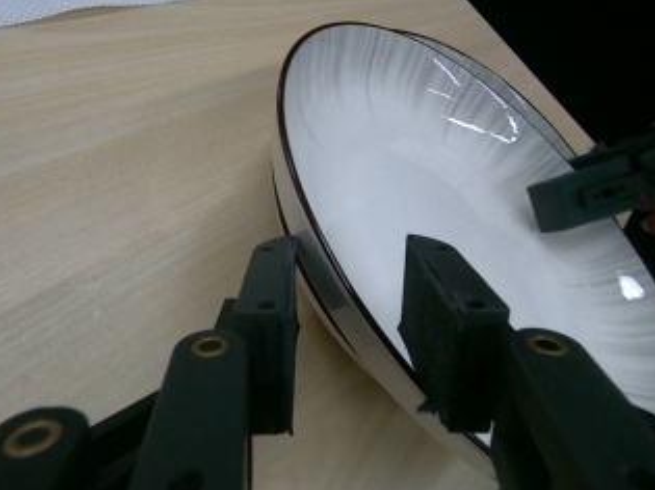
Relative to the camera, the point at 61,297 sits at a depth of 13.1 centimetres.
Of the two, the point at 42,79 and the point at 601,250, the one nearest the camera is the point at 42,79.
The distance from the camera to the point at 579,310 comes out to 20.0 centimetres.
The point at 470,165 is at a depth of 22.6 centimetres.
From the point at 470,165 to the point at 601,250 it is 7.2 centimetres.
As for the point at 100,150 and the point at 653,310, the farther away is the point at 653,310.
